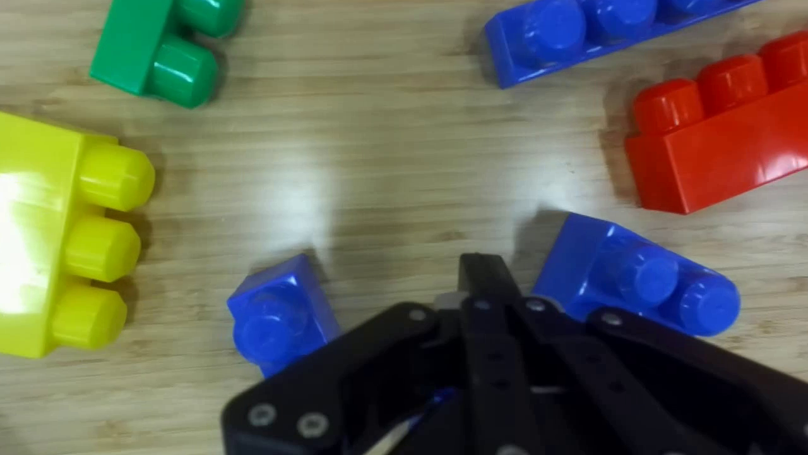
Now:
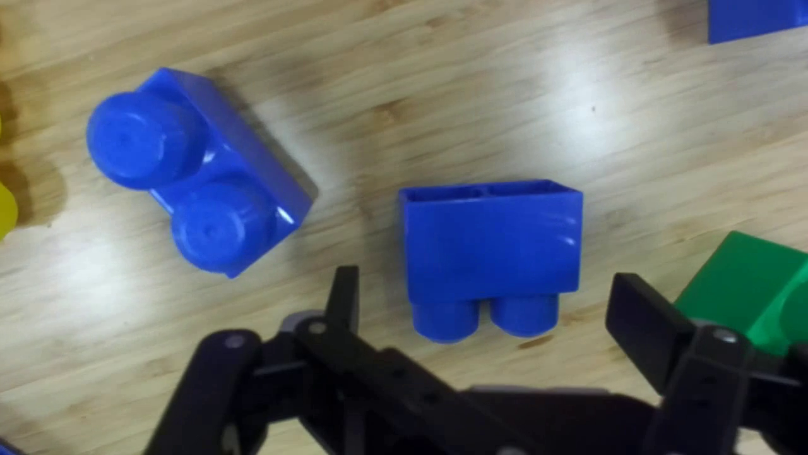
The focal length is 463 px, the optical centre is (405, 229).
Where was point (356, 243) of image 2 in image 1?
hidden
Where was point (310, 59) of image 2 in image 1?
[385, 259]
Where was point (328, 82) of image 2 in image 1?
[393, 277]
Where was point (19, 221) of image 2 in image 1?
[119, 322]
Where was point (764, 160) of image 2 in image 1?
hidden
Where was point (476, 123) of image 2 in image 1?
hidden
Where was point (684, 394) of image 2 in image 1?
on the gripper
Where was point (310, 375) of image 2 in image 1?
on the gripper
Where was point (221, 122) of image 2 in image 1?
[318, 307]
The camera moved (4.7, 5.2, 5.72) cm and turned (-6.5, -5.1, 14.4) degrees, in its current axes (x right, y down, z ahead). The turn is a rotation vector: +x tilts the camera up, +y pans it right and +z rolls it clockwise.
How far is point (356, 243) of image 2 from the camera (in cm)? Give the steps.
Match in image 1: hidden, so can't triangulate
Depth by eye ≈ 19.4 cm
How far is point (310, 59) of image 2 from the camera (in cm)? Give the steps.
Match in image 1: (385, 259)
Lens distortion: small
With the camera's turn undone = (385, 259) rotated by (6.5, 5.1, -14.4) degrees = (427, 206)
Disparity in y = 206 − 59 = 147 px
Pixels from centre = 206 − 229 = -23 px
Depth = (focal length × move down − pixels from centre × move ahead) ÷ disparity = (463 × 5.2 − (-23) × 5.72) ÷ 147 = (2407.6 − (-131.56)) ÷ 147 = 2539.16 ÷ 147 = 17.3 cm
